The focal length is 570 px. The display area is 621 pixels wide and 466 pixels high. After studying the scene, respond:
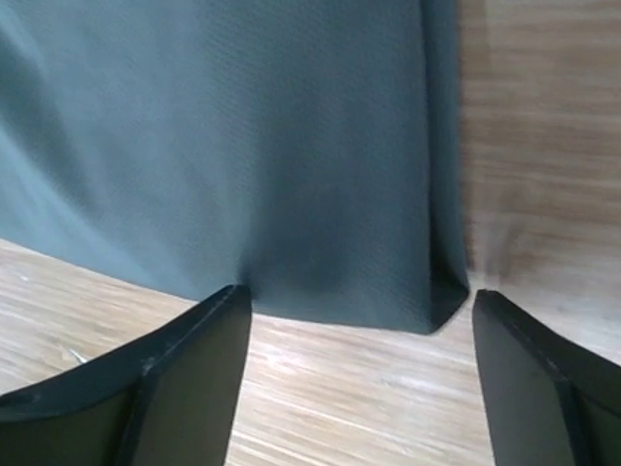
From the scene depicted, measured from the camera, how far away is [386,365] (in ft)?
0.624

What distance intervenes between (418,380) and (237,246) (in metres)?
0.073

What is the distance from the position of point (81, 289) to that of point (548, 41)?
0.232m

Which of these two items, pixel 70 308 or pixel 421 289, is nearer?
pixel 421 289

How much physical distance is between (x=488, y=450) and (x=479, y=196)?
0.098m

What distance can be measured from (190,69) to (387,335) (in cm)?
9.8

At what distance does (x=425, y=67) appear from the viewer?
12.2 centimetres

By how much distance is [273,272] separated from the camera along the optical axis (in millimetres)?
173

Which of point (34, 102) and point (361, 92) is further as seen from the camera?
point (34, 102)

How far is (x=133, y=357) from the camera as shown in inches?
3.73

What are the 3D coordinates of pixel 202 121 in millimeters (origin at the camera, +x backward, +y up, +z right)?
(-155, 29, -28)

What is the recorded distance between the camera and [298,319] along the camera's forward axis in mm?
183

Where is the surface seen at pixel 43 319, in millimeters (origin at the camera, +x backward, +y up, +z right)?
(-313, -45, -139)

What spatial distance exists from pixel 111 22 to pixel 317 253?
0.081m

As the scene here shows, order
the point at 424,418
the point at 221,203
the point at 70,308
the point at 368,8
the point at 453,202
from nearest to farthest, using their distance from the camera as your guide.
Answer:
the point at 368,8
the point at 453,202
the point at 221,203
the point at 424,418
the point at 70,308

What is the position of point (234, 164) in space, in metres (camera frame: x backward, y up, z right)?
(-0.157, 0.019, -0.020)

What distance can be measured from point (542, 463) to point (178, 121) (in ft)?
0.403

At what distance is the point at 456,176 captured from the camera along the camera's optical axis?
13.4 cm

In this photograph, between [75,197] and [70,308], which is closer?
[75,197]

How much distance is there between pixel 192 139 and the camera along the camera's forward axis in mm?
161

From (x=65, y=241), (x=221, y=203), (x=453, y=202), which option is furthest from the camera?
(x=65, y=241)

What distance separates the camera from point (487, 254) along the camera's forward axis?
14.5cm

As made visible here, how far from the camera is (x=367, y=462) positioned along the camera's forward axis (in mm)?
229
